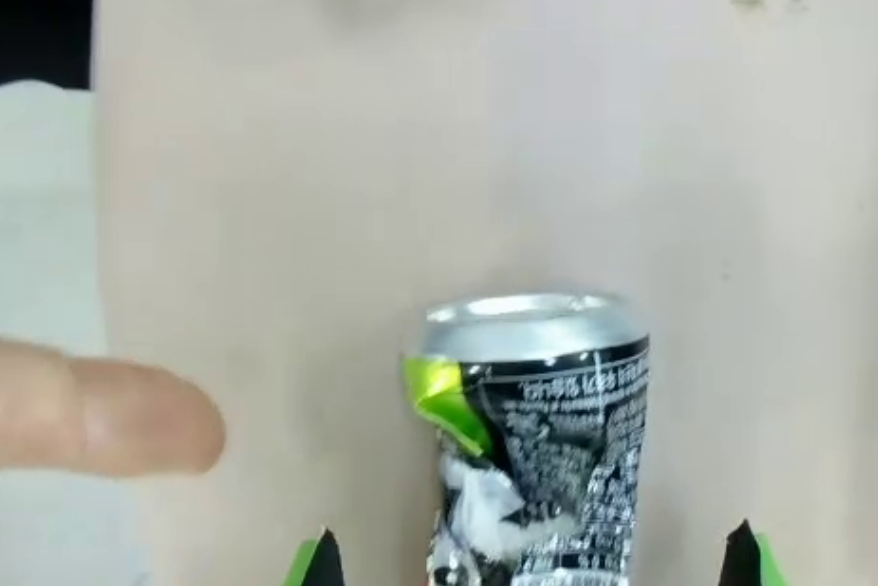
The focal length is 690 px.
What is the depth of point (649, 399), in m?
0.170
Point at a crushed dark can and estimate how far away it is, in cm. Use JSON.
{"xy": [535, 476], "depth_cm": 12.7}
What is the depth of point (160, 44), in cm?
14.2
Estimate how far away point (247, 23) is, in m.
0.143
